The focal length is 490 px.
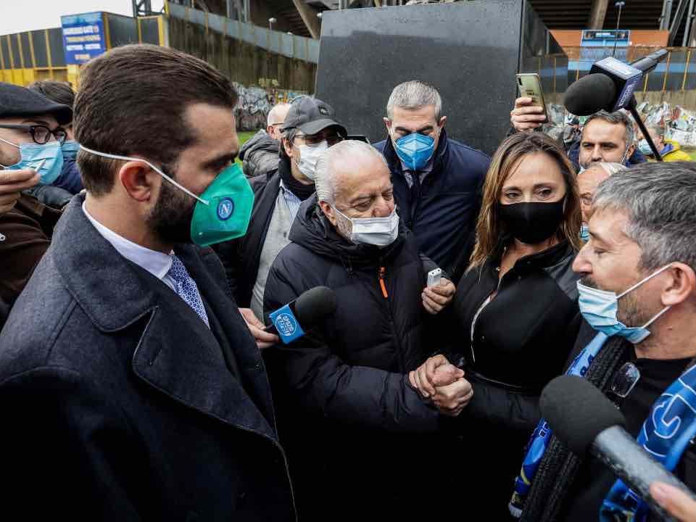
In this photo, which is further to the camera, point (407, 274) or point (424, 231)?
point (424, 231)

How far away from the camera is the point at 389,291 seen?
7.39 feet

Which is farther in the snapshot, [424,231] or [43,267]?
[424,231]

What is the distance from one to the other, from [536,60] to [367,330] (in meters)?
3.63

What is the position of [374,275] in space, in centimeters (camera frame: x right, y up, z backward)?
(13, -7, -227)

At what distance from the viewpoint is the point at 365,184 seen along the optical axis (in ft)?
7.57

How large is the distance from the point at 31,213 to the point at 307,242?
1.46 m

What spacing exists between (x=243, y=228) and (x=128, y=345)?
0.54m

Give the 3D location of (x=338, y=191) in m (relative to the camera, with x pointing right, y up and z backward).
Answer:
(-0.04, 0.33, -2.33)

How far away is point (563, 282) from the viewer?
6.94 feet

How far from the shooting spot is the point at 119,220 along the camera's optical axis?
139 centimetres

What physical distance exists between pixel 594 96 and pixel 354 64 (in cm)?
269

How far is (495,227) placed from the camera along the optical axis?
246cm

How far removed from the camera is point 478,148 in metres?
4.07

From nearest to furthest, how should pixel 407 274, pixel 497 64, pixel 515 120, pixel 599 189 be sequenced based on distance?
pixel 599 189 < pixel 407 274 < pixel 515 120 < pixel 497 64

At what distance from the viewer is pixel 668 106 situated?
16758 mm

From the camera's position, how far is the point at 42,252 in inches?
95.8

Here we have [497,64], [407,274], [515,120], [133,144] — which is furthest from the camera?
[497,64]

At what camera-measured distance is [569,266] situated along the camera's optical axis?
217 centimetres

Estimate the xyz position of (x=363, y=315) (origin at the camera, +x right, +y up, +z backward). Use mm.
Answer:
(71, -240, -2168)

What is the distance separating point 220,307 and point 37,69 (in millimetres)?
21075

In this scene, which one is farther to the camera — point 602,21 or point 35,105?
point 602,21

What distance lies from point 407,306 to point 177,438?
4.00 feet
